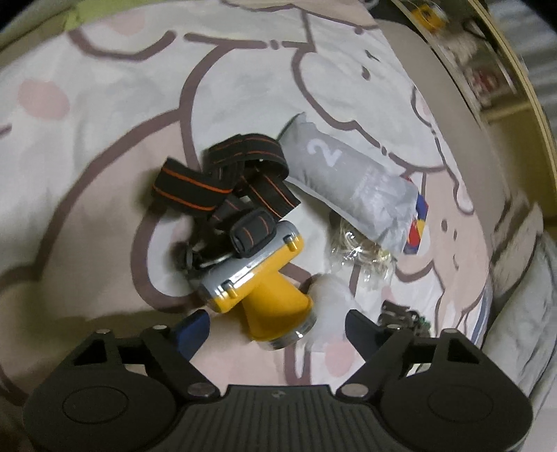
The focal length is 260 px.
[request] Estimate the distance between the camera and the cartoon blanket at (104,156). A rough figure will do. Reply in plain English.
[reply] Estimated at 0.13 metres.
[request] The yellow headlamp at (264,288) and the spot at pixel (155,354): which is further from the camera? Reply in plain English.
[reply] The yellow headlamp at (264,288), by depth.
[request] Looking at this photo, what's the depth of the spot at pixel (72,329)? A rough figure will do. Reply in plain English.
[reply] Estimated at 0.12 metres.
